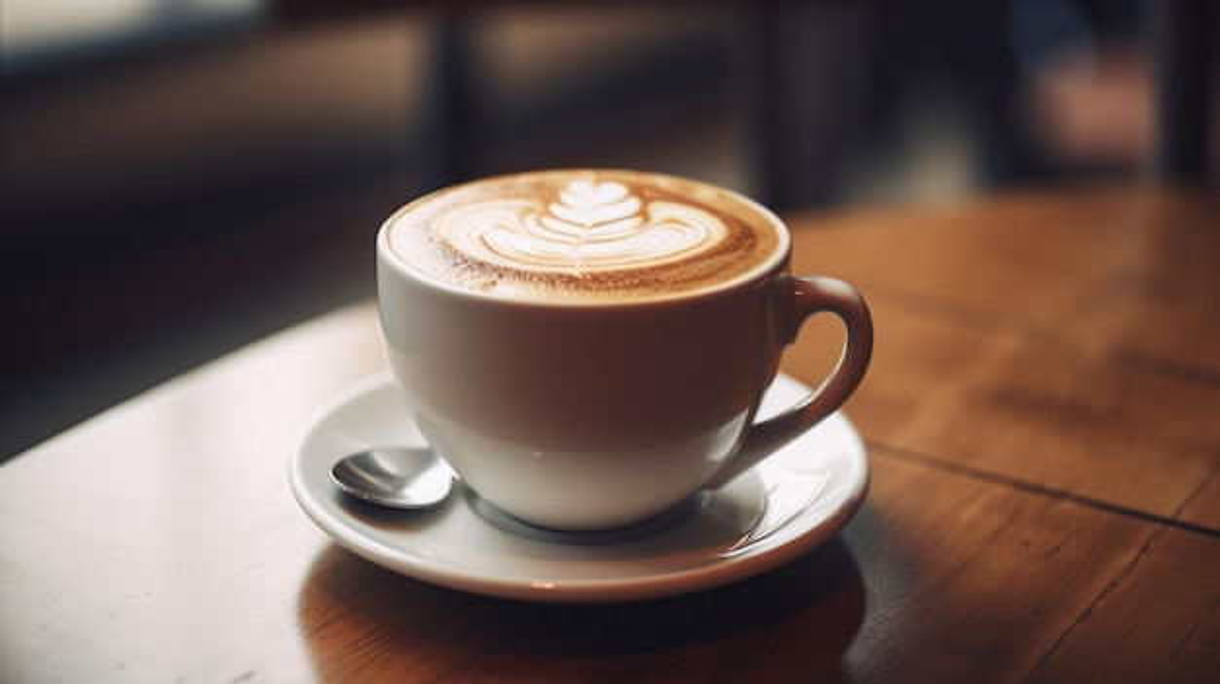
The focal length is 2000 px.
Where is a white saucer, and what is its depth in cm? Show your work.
Location: (585, 570)
Endpoints: (297, 499), (846, 519)
Span in the image = √((846 - 297)² + (519 - 499)²) = 549 px
Physical span ≈ 13.6 cm
Distance = focal length × physical span / span in the image = 2000 × 13.6 / 549 = 49.5 cm
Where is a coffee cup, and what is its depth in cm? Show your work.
Location: (599, 338)
Endpoints: (381, 318), (868, 361)
Span in the image = √((868 - 381)² + (361 - 318)²) = 489 px
Physical span ≈ 11.7 cm
Distance = focal length × physical span / span in the image = 2000 × 11.7 / 489 = 47.9 cm
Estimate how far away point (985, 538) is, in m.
0.52
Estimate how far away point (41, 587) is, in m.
0.48
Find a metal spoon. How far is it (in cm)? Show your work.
Location: (394, 476)
Endpoints: (332, 472), (453, 480)
Span in the image = √((453 - 332)² + (480 - 472)²) = 121 px
Physical span ≈ 3.1 cm
Distance = focal length × physical span / span in the image = 2000 × 3.1 / 121 = 51.2 cm
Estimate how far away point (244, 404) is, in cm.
57.6
